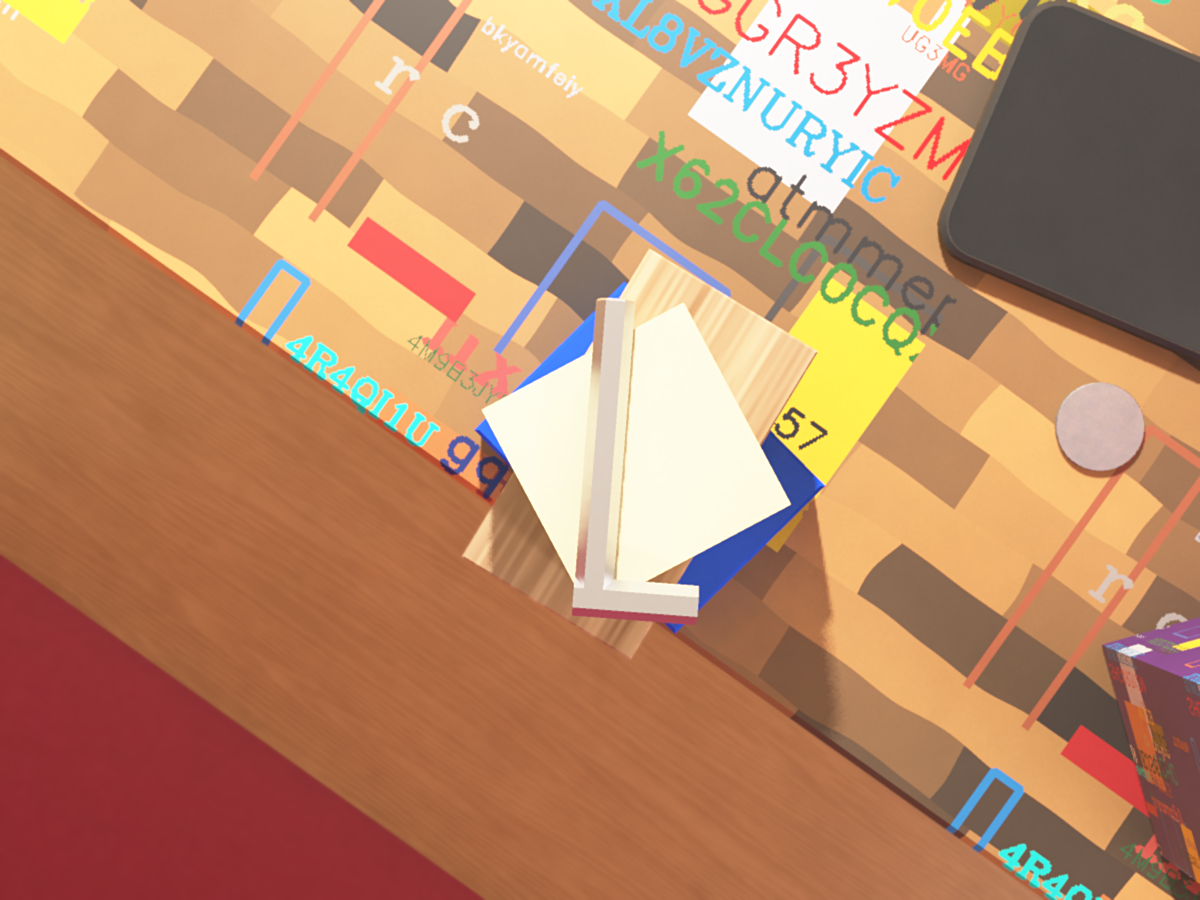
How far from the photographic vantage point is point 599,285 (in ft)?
1.840

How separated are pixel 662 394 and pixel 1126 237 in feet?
0.605

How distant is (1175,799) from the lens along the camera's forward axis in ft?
1.721

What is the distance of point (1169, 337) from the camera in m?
0.553

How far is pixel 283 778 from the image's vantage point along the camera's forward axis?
1.445 metres

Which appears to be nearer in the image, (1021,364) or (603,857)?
(1021,364)

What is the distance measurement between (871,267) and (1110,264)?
0.214 ft

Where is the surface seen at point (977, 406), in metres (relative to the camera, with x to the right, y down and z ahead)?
(0.106, -0.012, 0.561)

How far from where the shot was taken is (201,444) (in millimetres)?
1506

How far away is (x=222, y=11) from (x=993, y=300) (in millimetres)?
230

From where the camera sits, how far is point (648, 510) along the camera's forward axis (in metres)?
0.432

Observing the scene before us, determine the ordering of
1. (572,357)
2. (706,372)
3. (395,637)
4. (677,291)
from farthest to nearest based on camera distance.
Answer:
(395,637) → (572,357) → (677,291) → (706,372)

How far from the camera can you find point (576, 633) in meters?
1.506

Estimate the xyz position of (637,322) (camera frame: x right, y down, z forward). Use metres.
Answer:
(0.009, -0.031, 0.481)

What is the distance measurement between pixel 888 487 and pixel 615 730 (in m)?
0.969

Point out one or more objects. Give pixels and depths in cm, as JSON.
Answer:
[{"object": "cube", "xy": [666, 458], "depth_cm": 43.2}]

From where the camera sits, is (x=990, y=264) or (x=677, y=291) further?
(x=990, y=264)

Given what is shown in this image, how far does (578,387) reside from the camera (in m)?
0.432
